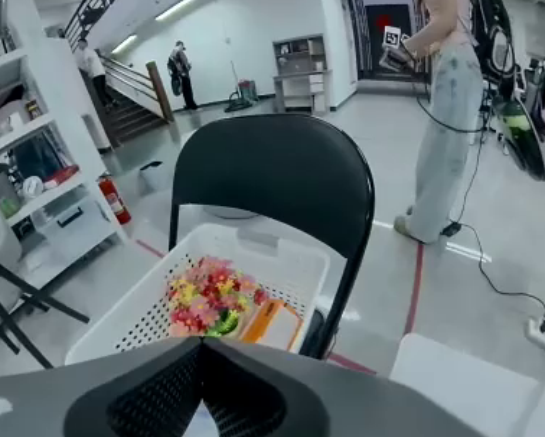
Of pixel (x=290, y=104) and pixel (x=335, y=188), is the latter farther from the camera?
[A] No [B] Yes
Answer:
A
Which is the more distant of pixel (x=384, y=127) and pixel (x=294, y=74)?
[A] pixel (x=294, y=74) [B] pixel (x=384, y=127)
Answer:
A
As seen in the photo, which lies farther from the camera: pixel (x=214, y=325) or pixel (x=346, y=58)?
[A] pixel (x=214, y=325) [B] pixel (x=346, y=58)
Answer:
B
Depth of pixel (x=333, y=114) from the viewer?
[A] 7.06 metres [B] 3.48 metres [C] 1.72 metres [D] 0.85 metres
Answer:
B
